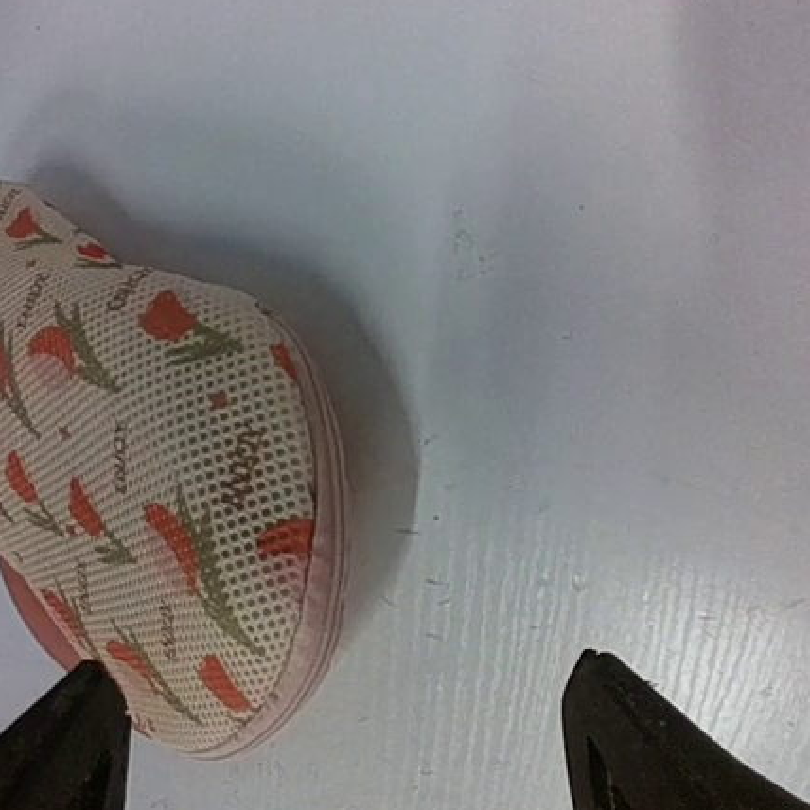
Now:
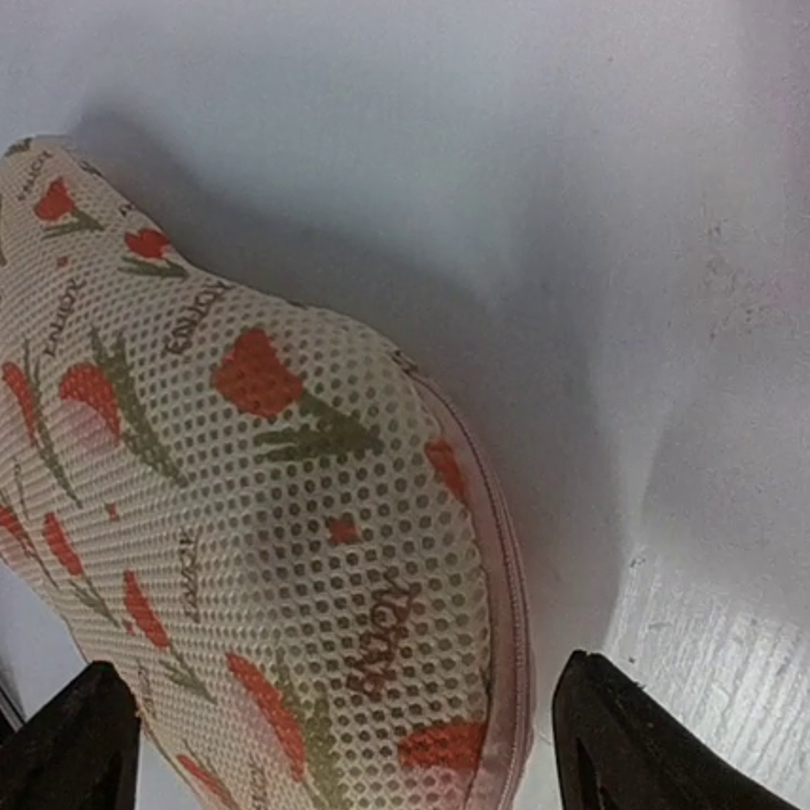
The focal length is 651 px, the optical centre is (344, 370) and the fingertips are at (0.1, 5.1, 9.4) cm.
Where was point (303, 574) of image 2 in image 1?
[194, 430]
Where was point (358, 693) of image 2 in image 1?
[229, 505]
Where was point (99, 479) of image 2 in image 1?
[56, 410]
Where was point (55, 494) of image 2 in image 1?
[19, 434]
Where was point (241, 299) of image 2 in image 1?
[158, 276]
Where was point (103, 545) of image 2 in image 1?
[55, 464]
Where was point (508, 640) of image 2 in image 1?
[325, 464]
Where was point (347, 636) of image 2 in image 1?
[221, 467]
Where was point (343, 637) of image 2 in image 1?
[219, 467]
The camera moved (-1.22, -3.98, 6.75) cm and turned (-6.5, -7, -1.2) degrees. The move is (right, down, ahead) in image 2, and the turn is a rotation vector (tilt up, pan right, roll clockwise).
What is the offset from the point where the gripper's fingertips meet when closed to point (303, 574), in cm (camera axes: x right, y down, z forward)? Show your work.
Same point in image 1: (194, 430)
Lens distortion: small
Corrected for the turn = (194, 430) rotated by (6.5, 7, 1.2) degrees = (276, 353)
Disparity in y = 353 - 574 = -221 px
Pixels from centre = 353 - 370 = -17 px
Depth = (focal length * move down - pixels from centre * move ahead) / disparity = (651 * (-3.98) - (-17) * 6.75) / (-221) = (-2590.98 - (-114.75)) / (-221) = -2476.23 / (-221) = 11.2 cm
Right of the camera = (x - centre x) * depth / focal length = (303 - 344) * 11.2 / 651 = -0.7 cm
Down from the camera = (y - centre y) * depth / focal length = (574 - 370) * 11.2 / 651 = 3.5 cm
Offset = (right, down, depth) - fingertips = (-0.7, 3.5, 11.2) - (0.1, 5.1, 9.4) = (-0.8, -1.6, 1.8) cm
Would the fingertips close on that exact spot? no
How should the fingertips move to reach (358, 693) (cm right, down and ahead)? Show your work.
Same point in image 1: (229, 505)
Lens distortion: too large to triangulate
Depth by eye ≈ 10.2 cm
Right of the camera ≈ 0.2 cm
Down from the camera ≈ 5.5 cm
Offset = (right, down, depth) - fingertips = (0.2, 5.5, 10.2) - (0.1, 5.1, 9.4) = (0.1, 0.4, 0.8) cm
Would the fingertips close on that exact spot? maybe
